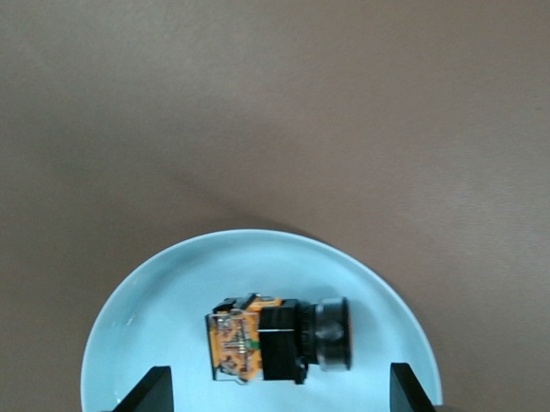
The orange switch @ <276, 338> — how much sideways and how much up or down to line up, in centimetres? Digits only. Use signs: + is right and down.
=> [-0.3, -1.4]
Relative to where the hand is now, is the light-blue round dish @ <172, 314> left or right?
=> left
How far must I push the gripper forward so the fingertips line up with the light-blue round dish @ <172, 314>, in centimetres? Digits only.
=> 3.6
